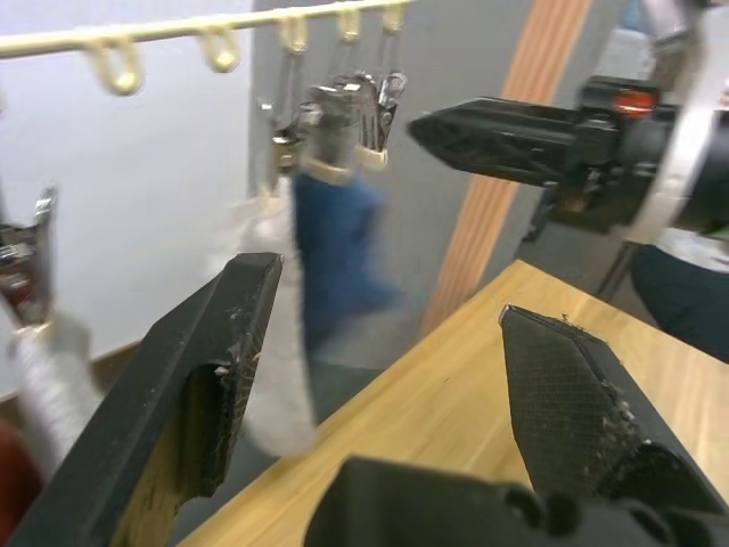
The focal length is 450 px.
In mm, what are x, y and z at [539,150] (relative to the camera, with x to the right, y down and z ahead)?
(64, -44, 163)

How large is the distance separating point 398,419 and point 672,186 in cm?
27.8

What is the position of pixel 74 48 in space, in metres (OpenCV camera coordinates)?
(-0.074, -0.057, 0.113)

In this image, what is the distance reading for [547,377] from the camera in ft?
0.270

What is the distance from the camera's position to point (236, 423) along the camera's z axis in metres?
0.069

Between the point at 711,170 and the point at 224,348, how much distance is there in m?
0.158

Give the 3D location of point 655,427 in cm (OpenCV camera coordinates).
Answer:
(4.1, 2.2, 6.3)

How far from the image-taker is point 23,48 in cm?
10.1

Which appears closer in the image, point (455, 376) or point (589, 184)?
point (589, 184)

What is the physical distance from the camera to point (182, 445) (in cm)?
6.2

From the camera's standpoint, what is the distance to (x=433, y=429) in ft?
1.179

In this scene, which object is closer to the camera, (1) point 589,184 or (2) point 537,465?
(2) point 537,465

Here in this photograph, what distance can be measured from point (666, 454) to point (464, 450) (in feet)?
0.999

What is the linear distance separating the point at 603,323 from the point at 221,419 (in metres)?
0.487

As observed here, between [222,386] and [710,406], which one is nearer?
[222,386]

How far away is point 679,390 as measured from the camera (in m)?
0.403

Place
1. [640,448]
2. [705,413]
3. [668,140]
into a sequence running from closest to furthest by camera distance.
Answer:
[640,448] < [668,140] < [705,413]

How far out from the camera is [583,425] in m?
0.070

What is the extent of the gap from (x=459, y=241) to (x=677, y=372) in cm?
25.0

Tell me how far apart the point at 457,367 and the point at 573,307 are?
167mm

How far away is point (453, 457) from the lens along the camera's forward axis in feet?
1.106

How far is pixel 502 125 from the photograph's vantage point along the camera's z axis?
16.9cm

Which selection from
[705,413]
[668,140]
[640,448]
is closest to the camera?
[640,448]
